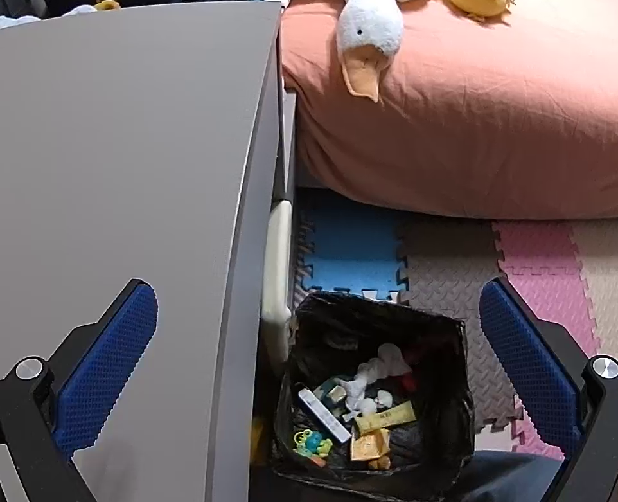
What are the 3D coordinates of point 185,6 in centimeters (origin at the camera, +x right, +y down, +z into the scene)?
(-12.7, -23.7, 32.5)

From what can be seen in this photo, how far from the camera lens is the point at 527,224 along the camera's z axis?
108.0 cm

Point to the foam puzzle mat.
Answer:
(563, 280)

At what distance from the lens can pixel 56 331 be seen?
0.563 ft

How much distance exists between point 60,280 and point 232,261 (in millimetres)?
97

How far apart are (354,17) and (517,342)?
2.464ft

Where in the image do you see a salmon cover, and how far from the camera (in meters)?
[512, 81], 0.741 meters

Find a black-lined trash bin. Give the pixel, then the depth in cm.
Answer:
(438, 463), 67.4 cm

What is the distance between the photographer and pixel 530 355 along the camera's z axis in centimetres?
8.3

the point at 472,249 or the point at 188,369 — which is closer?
the point at 188,369

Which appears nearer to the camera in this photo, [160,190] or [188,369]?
[188,369]

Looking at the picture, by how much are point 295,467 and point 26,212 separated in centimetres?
60.4

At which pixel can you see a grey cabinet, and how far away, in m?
(62, 190), 0.213 m

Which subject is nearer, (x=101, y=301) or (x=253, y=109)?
(x=101, y=301)

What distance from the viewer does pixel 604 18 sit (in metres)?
0.953

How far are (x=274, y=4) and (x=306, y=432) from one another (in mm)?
785

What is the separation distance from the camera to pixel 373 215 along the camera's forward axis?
1.098m

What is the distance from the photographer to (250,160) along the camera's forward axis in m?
0.239

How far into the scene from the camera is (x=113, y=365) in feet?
0.297

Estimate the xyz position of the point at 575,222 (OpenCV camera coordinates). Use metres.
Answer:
(0.869, -0.057, 1.085)

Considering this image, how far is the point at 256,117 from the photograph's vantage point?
0.833 feet
